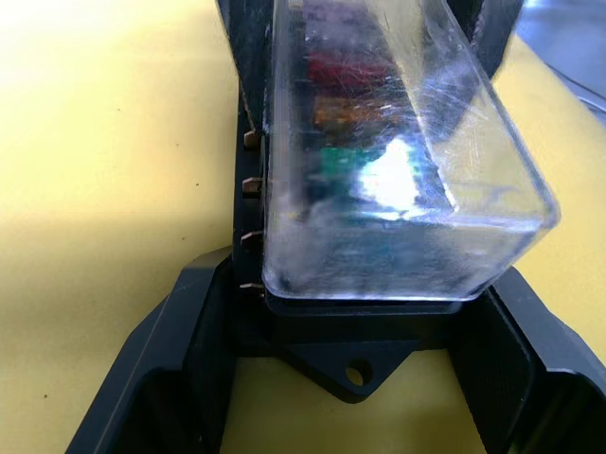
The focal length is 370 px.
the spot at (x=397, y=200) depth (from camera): 0.06 metres
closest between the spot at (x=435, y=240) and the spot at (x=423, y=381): The spot at (x=435, y=240)
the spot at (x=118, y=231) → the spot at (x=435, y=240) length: 0.08 metres
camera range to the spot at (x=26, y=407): 0.08 metres
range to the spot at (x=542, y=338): 0.06 metres
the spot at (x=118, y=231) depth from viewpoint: 0.10 metres
